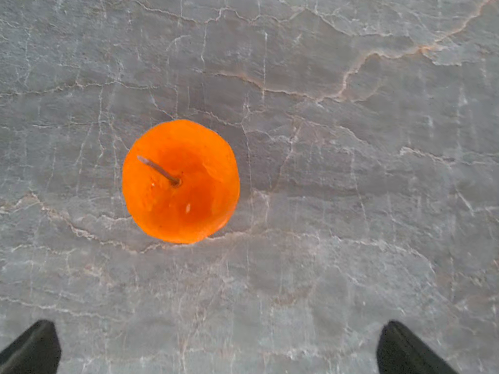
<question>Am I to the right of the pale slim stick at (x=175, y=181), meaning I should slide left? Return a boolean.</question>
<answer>True</answer>
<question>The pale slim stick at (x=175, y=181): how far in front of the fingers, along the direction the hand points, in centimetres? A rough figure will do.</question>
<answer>7</answer>
